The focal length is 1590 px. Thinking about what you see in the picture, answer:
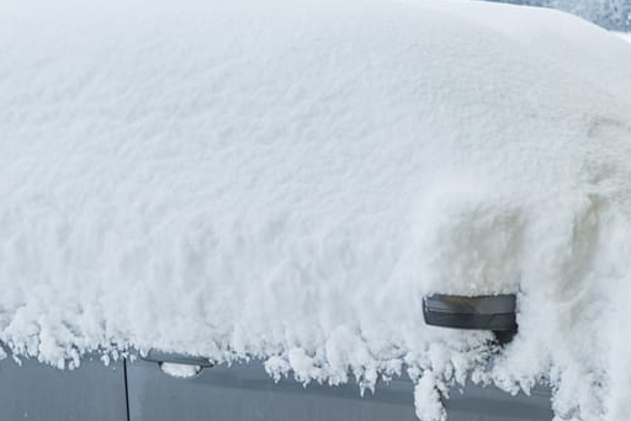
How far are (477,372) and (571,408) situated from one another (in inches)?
9.0

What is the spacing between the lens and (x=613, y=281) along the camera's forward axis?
12.1 ft

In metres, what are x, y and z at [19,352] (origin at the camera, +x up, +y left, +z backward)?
(-0.35, 0.74, -3.95)

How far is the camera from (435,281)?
142 inches

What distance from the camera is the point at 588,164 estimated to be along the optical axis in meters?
3.88

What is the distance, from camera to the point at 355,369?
372cm

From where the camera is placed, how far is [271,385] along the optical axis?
3.77 metres

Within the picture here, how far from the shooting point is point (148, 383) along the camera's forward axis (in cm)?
385

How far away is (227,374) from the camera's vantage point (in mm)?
3796

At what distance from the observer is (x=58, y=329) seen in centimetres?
391

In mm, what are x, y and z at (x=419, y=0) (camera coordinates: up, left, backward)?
(828, -410, -6270)

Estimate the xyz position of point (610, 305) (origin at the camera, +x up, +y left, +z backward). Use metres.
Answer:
(-0.22, -0.68, -3.66)

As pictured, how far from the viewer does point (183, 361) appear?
3823 mm
